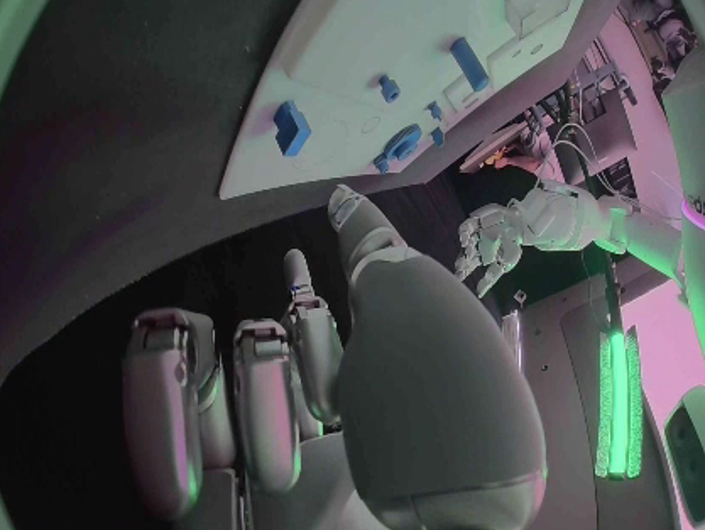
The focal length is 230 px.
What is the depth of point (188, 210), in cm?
15.7
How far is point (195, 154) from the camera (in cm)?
11.8
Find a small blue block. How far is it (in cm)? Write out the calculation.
Position in the image: (291, 127)
Edge pixels: (289, 101), (295, 155)
Size in the image = sqrt((295 - 289)^2 + (155 - 101)^2) = 54 px
Actual size: about 3.1 cm
Depth = focal length * actual size / size in the image = 230 * 3.1 / 54 = 13.2 cm
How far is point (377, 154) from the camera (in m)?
0.31
